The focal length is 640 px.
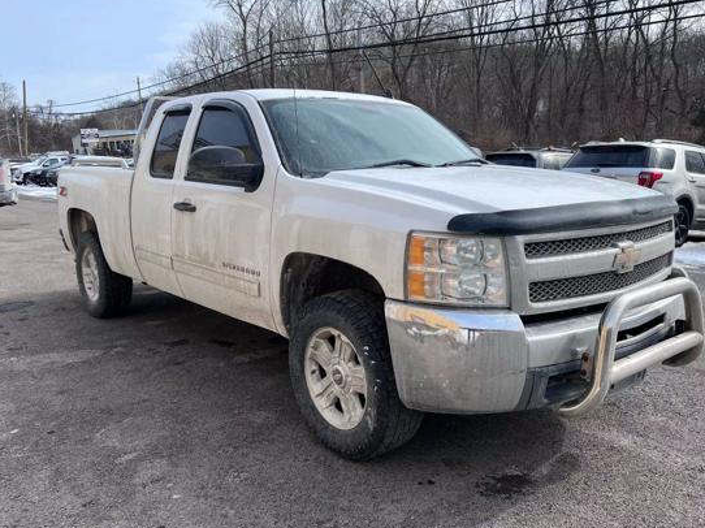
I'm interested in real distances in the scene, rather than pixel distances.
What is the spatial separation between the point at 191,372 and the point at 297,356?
1.51 m

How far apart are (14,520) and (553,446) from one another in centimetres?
260

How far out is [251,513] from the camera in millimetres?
2802

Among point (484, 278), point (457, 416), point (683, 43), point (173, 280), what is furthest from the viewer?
point (683, 43)

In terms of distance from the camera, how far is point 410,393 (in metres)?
2.79

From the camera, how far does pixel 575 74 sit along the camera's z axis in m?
40.8

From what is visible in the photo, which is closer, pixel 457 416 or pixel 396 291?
pixel 396 291

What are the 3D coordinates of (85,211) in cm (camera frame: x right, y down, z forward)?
(-252, -50, 607)

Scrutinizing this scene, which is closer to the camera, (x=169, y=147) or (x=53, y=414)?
(x=53, y=414)

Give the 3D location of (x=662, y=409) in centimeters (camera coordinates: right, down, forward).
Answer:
(188, 88, 380)

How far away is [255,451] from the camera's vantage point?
337 centimetres

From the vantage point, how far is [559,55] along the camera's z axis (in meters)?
41.7

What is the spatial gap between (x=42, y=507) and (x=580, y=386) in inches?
97.0

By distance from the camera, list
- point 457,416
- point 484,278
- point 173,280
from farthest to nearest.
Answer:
point 173,280 → point 457,416 → point 484,278

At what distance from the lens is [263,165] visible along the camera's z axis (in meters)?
3.68

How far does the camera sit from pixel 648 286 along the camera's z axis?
3.01 meters

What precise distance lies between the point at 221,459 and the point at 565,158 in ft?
43.6

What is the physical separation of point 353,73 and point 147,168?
34654mm

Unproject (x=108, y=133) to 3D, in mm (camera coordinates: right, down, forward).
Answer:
(-25981, -13941, 68584)

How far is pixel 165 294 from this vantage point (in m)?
7.22

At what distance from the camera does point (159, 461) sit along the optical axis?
3304 millimetres

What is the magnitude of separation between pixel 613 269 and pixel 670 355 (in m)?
0.54

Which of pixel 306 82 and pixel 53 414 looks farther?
pixel 306 82
